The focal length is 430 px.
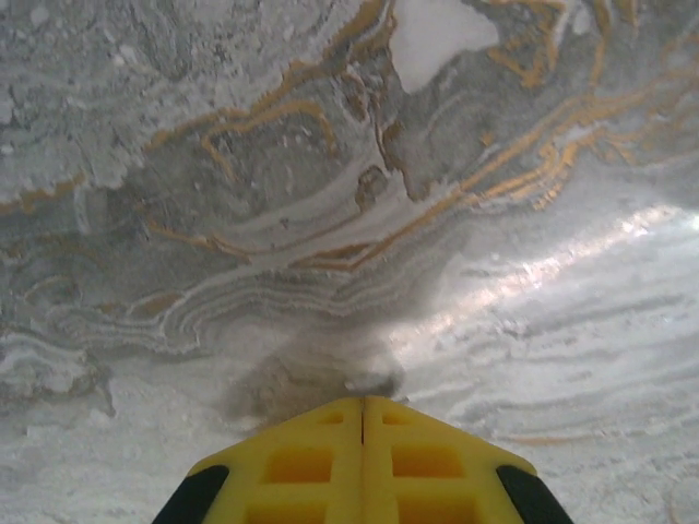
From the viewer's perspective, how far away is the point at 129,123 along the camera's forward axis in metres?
0.096

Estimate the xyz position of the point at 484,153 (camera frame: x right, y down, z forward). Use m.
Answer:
(0.029, -0.024, 0.096)

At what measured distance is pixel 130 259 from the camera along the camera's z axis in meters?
0.109

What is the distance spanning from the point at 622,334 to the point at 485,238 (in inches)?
1.83

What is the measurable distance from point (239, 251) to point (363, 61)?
53mm

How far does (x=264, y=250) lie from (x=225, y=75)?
4.0 cm

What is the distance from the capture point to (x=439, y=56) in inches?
3.49

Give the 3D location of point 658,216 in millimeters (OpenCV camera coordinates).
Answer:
(71, -11, 99)

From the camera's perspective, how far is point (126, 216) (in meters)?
0.105

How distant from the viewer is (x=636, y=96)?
0.295 feet

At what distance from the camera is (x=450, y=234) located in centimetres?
10.3

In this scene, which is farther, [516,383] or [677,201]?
[516,383]

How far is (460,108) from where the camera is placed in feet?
0.303

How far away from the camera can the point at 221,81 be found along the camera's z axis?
0.302 ft

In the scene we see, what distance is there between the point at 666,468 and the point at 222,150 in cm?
15.5

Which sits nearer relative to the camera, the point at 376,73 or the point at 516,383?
the point at 376,73

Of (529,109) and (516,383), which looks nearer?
(529,109)

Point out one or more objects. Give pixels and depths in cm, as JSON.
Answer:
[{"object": "table", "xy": [329, 164], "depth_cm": 9.8}]
